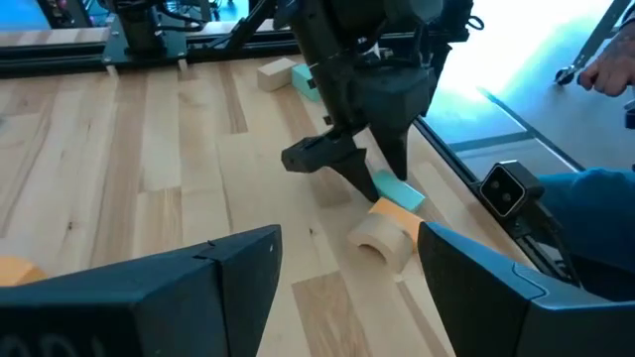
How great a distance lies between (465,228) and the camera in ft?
1.119

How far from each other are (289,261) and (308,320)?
2.27 inches

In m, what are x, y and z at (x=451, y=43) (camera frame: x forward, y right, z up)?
(0.700, 0.288, 0.304)

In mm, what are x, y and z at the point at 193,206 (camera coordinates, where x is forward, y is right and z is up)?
(337, -133, -26)

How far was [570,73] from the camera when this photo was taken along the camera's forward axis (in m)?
2.571

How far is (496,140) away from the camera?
1952 mm

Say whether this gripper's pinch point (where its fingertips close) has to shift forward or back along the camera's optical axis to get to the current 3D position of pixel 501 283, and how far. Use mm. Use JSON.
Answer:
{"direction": "back", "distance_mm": 45}

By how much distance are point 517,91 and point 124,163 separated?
8.944ft

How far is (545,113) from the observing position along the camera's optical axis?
2.204 metres

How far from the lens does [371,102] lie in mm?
290

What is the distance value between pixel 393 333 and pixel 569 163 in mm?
2115

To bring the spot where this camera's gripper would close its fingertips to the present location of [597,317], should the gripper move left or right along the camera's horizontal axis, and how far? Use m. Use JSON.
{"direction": "right", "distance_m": 0.029}

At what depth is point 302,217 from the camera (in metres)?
0.337

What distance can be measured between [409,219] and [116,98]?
442 mm

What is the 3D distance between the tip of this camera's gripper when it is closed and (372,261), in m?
0.209

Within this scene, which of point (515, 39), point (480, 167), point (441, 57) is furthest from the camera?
point (515, 39)

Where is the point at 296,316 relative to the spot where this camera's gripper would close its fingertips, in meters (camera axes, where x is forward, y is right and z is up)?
(0.155, -0.030, -0.092)

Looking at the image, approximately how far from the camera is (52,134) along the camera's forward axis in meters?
0.401

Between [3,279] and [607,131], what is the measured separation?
2.865 metres

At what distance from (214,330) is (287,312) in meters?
0.224

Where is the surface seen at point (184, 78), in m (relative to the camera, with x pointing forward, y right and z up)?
(0.517, -0.221, 0.167)

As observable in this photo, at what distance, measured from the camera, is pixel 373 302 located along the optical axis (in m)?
0.277

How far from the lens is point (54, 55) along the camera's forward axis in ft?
1.708

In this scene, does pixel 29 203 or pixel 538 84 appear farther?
pixel 538 84

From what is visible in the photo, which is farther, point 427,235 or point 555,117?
point 555,117

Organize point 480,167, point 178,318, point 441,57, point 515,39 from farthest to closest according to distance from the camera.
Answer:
point 515,39, point 480,167, point 441,57, point 178,318

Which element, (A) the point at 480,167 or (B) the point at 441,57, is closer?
(B) the point at 441,57
